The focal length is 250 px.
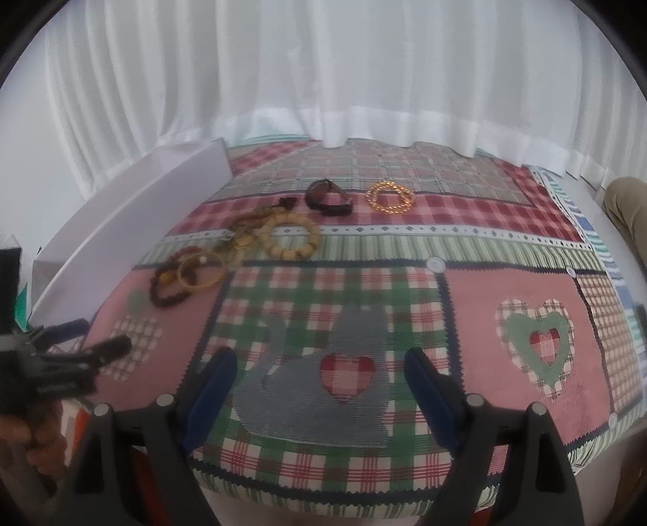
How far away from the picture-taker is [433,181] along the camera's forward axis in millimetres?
389

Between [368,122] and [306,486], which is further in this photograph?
[368,122]

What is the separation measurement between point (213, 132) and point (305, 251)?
62.6 centimetres

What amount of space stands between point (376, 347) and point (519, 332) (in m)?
0.160

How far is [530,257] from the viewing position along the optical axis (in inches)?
9.96

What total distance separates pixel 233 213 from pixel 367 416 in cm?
35.5

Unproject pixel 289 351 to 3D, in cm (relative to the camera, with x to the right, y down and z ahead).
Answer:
(-2.7, 6.6, 22.1)

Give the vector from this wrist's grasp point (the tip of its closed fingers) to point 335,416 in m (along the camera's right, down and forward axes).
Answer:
(0.012, 0.073, 0.047)

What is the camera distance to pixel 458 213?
1.062 ft

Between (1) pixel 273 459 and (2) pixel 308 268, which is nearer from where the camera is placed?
(1) pixel 273 459

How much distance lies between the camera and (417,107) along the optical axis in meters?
0.433

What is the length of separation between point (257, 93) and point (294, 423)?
751 mm

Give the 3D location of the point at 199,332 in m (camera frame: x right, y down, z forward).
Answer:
(-0.130, 0.058, 0.243)

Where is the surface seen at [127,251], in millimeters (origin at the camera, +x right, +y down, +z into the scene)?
(-315, -46, 316)

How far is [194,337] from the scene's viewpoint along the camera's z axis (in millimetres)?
239

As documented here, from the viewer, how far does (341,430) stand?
16.8 cm

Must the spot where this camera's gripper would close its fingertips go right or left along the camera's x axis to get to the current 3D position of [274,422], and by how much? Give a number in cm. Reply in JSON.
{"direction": "left", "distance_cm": 3.7}

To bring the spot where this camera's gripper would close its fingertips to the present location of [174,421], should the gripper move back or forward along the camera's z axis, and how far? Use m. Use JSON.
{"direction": "back", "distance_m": 0.068}

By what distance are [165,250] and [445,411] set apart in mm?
418

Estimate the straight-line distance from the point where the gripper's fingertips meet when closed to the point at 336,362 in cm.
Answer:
8.9

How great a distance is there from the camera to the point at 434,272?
25.8 centimetres

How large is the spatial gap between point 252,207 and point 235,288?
171 mm

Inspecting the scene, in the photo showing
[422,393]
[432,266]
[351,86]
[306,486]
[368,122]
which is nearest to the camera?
[422,393]

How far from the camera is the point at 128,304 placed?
0.930ft

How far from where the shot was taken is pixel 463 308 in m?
0.224

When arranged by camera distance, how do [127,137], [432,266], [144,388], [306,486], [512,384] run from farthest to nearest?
[127,137] → [432,266] → [144,388] → [512,384] → [306,486]
